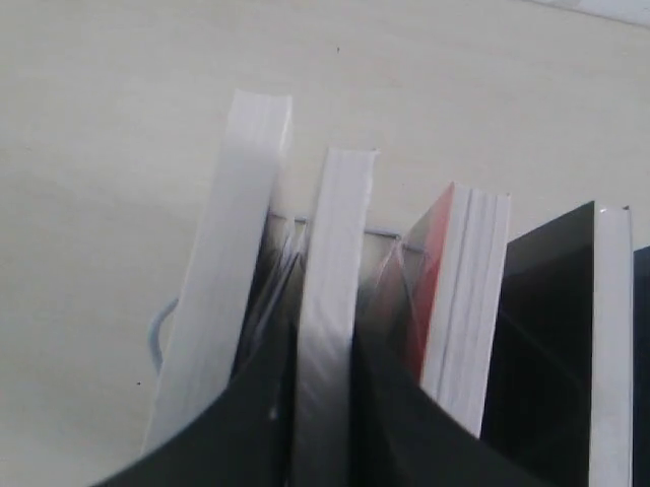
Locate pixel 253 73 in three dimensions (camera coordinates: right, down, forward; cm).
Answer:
(-5.4, -11.6, 39.1)

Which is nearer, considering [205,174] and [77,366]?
[77,366]

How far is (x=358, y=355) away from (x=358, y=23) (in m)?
0.36

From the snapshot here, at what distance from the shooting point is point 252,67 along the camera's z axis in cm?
39.2

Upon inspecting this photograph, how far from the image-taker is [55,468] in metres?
0.30

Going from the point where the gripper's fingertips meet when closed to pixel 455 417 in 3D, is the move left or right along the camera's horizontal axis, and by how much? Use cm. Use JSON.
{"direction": "right", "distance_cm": 3.4}

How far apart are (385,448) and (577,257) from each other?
0.348 feet

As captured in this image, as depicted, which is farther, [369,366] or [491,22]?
[491,22]

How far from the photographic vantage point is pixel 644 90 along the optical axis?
1.297ft

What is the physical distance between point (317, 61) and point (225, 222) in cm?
28.4

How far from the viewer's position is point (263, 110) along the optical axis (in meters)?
0.15

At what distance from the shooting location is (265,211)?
0.15 m

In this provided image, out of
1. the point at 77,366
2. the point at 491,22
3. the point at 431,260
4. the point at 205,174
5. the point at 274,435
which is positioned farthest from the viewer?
the point at 491,22

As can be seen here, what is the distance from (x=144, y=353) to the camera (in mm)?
325

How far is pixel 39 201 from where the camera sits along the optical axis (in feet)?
1.16

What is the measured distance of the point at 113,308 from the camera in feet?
1.09

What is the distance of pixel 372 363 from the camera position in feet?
0.31

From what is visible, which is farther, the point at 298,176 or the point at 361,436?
the point at 298,176

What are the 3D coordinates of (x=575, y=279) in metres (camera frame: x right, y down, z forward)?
(0.074, 0.017, 0.148)

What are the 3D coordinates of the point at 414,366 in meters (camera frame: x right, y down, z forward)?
(0.025, 0.039, 0.137)

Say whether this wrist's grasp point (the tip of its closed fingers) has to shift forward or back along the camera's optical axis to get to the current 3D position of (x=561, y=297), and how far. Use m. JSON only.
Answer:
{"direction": "forward", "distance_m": 0.035}

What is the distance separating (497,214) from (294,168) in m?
0.24

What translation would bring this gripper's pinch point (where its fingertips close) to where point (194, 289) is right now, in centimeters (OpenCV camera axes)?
(-3.5, -1.3, 1.9)

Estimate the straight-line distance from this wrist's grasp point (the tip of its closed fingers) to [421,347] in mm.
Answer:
31

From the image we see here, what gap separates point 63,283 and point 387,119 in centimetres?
25.7

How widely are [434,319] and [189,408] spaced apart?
67mm

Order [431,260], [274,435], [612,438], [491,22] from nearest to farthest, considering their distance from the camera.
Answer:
[274,435], [612,438], [431,260], [491,22]
